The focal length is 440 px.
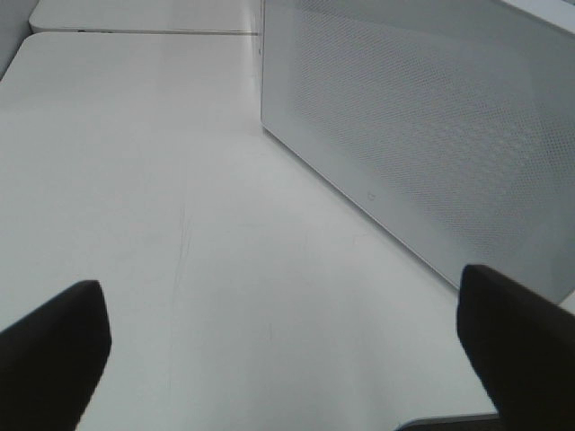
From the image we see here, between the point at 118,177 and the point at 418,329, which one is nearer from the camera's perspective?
the point at 418,329

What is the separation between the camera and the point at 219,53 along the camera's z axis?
70.5 centimetres

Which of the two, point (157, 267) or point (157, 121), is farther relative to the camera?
point (157, 121)

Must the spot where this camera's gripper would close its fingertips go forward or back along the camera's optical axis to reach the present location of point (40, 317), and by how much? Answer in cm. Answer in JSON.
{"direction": "back", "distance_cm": 2.5}

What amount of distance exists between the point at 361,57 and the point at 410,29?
0.190 ft

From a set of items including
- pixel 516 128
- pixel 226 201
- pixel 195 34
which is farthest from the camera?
pixel 195 34

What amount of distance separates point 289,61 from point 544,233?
0.942ft

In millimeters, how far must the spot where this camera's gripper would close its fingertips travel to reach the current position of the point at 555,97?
239

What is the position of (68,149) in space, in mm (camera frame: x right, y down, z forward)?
(-264, -57, 543)

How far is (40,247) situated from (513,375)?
0.456 metres

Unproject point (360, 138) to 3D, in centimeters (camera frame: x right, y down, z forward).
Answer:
(7.3, -5.6, 43.2)

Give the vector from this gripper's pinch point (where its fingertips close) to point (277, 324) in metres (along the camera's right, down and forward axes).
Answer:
(-0.008, 0.084, 0.280)

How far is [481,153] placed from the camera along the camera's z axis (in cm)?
33.2

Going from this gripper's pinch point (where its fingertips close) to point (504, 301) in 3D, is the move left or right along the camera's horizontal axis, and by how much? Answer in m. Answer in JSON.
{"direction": "right", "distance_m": 0.048}

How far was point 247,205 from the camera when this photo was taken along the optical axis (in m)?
0.495

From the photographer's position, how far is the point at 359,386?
1.205 ft

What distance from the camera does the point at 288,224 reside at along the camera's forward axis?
478 mm

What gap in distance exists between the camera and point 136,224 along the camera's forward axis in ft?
1.543

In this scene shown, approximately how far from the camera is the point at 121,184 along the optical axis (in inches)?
19.99

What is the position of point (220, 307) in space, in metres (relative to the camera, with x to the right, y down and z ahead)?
(-0.060, 0.103, 0.409)

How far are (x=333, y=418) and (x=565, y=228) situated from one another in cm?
22.0

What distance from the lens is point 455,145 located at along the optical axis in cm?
34.8

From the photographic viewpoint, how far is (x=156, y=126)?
579mm

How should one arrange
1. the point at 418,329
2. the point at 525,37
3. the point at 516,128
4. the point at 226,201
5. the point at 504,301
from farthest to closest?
the point at 226,201
the point at 418,329
the point at 516,128
the point at 525,37
the point at 504,301

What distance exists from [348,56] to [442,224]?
0.172 metres

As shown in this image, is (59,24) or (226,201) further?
(59,24)

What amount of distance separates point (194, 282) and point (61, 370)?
0.334 m
